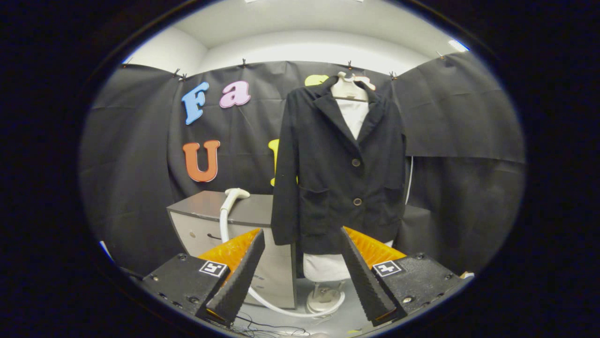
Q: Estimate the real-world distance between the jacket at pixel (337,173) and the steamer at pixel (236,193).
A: 419 mm
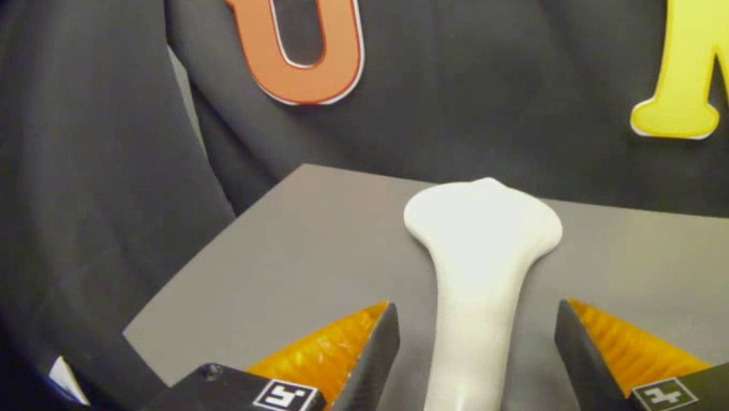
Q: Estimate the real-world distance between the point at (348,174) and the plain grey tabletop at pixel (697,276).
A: 291 mm
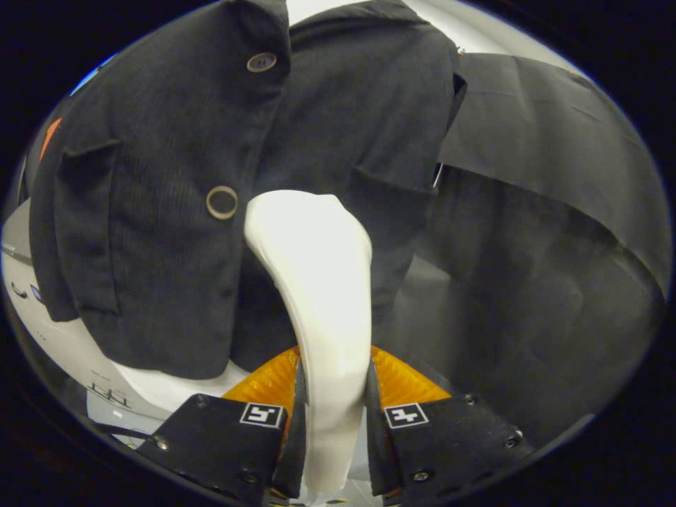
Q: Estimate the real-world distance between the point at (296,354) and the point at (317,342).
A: 24 mm
